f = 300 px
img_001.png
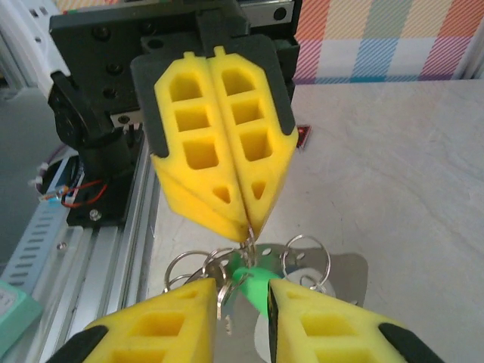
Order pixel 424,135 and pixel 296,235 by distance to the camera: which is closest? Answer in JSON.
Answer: {"result": "pixel 296,235"}
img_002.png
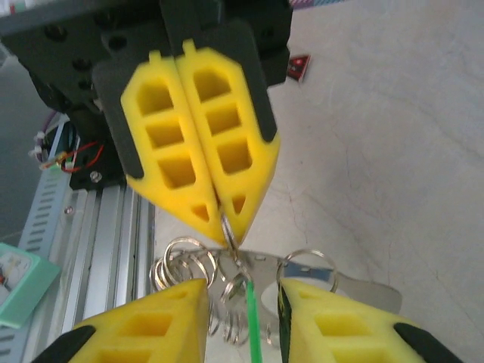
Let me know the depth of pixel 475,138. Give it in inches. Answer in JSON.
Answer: {"result_in": 13.4}
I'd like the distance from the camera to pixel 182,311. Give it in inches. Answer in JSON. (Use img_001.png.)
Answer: {"result_in": 2.8}
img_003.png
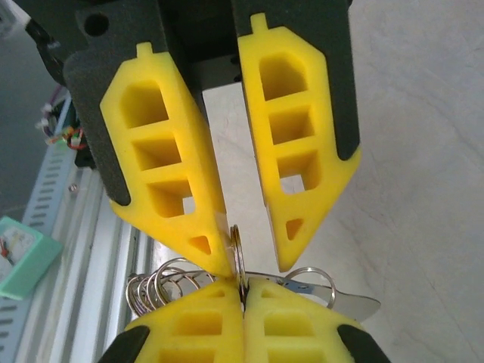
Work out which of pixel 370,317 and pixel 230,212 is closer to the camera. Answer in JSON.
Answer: {"result": "pixel 370,317"}
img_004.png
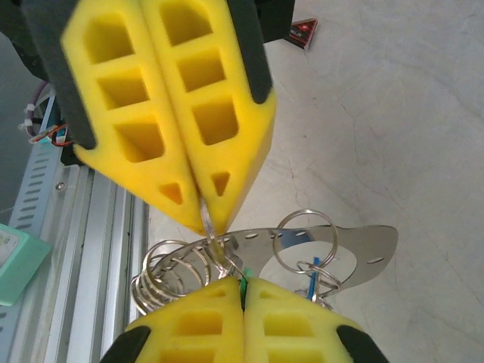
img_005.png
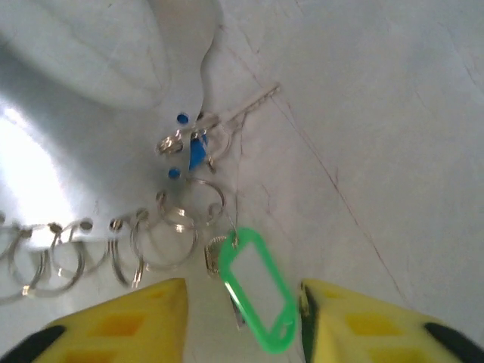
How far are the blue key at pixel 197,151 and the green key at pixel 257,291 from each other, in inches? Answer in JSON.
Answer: {"result_in": 2.2}
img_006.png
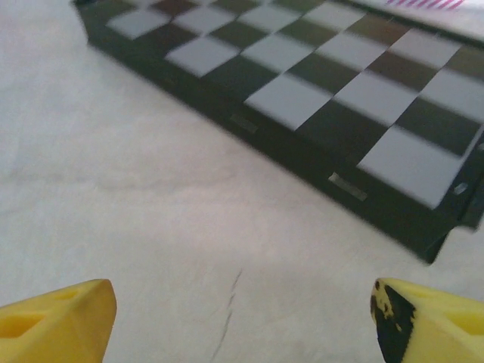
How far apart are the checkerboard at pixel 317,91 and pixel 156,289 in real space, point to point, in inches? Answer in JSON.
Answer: {"result_in": 6.1}
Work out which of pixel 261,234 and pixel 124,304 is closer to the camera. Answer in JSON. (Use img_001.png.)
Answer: {"result": "pixel 124,304"}
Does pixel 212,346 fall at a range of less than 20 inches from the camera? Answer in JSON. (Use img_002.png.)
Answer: {"result": true}
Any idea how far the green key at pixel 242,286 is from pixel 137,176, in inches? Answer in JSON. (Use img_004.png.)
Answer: {"result_in": 1.6}
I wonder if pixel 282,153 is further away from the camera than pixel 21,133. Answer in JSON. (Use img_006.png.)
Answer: {"result": false}
